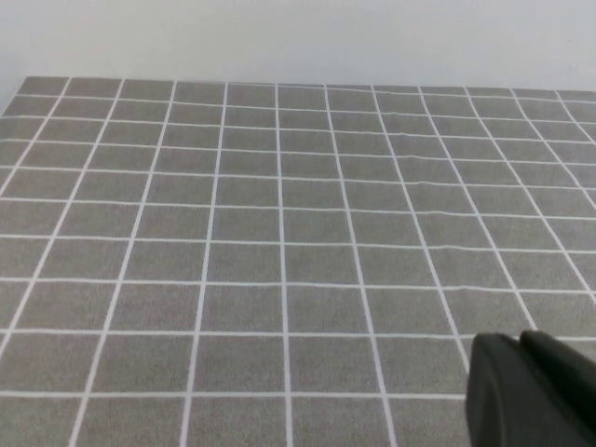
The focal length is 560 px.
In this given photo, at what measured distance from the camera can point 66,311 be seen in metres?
0.31

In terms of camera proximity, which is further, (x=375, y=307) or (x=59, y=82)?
(x=59, y=82)

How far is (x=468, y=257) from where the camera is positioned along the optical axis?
378 millimetres

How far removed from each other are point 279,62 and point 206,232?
9.92 inches

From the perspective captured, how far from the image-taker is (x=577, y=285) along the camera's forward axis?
1.196 ft

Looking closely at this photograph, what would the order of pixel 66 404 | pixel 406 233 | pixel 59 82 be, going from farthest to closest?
pixel 59 82
pixel 406 233
pixel 66 404

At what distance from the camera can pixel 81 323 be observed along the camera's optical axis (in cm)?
30.4

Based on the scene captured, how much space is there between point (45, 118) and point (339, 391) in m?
0.35

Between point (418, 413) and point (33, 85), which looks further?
point (33, 85)

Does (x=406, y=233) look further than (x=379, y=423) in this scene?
Yes

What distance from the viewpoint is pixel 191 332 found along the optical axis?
30.5cm

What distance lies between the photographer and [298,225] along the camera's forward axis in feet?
1.27

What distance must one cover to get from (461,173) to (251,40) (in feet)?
0.78

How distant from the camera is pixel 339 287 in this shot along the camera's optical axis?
1.126 ft

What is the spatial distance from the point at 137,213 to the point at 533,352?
1.064ft

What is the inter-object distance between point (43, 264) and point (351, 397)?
7.80 inches

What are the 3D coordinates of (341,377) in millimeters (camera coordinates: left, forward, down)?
(-24, 290, 76)

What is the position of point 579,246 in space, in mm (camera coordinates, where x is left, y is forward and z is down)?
(-199, 397, 11)

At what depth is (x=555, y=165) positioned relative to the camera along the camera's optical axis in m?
0.48

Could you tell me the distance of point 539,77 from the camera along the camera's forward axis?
595 millimetres

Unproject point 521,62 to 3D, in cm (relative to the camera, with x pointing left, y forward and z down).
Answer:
(-23.2, 58.2, -17.3)

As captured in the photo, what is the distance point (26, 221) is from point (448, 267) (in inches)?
10.90

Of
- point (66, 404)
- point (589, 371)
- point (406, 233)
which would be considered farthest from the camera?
point (406, 233)
